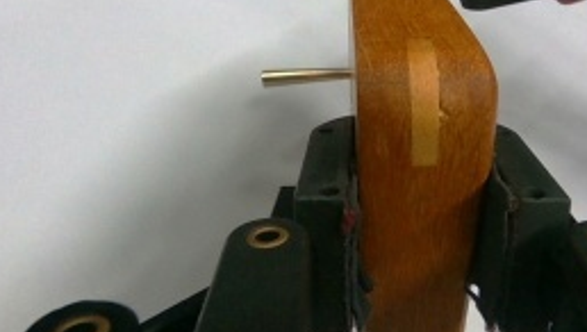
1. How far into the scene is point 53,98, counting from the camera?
It's about 10.4 in away.
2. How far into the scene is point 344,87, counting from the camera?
It's about 11.8 in away.
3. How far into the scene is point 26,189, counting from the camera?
It's about 9.2 in away.
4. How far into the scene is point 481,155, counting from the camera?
It's about 3.1 in away.
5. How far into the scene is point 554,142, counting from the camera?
It's about 12.0 in away.
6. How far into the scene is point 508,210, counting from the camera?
It's about 2.9 in away.
